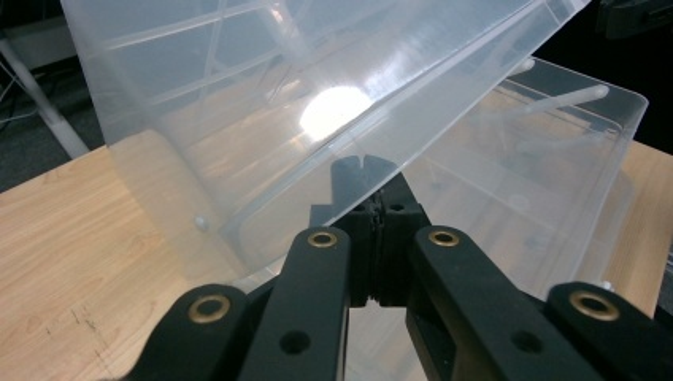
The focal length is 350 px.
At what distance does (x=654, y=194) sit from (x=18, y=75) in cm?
181.4

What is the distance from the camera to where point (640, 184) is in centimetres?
43.8

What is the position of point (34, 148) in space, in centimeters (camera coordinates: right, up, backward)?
(-120.6, 16.9, -136.2)

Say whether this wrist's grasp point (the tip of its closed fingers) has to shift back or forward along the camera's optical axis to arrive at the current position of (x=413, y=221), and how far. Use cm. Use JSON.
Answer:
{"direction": "back", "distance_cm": 2.1}

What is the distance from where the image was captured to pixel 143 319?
30.2cm

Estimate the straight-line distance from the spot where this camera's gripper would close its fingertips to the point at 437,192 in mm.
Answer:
316

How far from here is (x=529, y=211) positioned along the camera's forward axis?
15.58 inches

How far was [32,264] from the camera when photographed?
333 millimetres

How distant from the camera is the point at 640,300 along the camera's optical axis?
0.332 metres

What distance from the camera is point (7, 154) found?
1.330m

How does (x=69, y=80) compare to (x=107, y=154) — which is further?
(x=69, y=80)

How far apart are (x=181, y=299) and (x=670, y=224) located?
0.534 meters

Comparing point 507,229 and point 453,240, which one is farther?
point 507,229

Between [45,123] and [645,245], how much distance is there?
6.412ft

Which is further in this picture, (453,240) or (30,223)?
(30,223)

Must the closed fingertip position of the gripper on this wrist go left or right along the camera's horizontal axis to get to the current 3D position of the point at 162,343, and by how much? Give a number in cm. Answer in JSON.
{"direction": "left", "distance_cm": 3.1}

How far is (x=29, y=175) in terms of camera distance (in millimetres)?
1264

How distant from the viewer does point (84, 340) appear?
0.289 meters

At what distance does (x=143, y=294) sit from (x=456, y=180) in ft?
1.169

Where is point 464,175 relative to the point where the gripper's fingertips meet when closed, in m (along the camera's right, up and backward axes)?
(0.152, 0.014, -0.316)

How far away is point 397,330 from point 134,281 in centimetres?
25.0

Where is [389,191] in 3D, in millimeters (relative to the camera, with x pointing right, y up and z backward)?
(15, 0, -97)

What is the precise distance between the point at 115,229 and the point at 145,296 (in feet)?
0.307

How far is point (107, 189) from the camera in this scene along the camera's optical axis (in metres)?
0.400

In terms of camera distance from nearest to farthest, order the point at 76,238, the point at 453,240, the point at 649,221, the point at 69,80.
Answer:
the point at 453,240
the point at 76,238
the point at 649,221
the point at 69,80

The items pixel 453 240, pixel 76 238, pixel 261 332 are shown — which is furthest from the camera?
pixel 76 238

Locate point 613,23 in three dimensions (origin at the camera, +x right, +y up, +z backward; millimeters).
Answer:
(204, 124, -252)
